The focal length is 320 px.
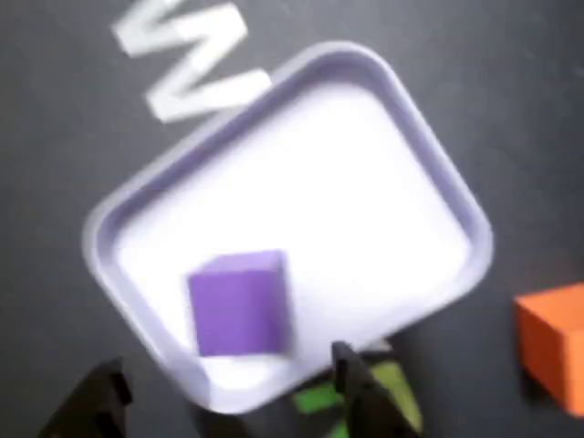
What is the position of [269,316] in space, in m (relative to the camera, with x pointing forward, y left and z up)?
(0.086, 0.006, -0.025)

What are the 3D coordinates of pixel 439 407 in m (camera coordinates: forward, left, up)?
(0.121, -0.057, -0.070)

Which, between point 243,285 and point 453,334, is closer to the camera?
point 243,285

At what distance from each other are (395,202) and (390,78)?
0.040 m

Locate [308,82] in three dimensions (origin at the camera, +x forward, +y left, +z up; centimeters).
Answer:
(10.6, -0.6, 4.7)

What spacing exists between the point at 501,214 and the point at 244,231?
3.45 inches

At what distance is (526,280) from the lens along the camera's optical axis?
110mm

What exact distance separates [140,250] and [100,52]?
0.237 ft

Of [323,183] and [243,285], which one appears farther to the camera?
[323,183]

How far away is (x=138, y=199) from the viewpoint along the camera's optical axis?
115 millimetres

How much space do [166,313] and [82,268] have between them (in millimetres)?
37

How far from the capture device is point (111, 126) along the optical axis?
11.5 centimetres

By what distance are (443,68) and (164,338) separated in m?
0.133

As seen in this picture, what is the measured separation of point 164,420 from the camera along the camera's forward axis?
5.17 inches

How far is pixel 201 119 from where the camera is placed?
4.36 inches

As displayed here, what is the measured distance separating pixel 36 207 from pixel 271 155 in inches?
3.69

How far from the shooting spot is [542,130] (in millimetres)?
99

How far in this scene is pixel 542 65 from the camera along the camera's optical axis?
96 mm

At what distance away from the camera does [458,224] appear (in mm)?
109

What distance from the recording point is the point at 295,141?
111 mm
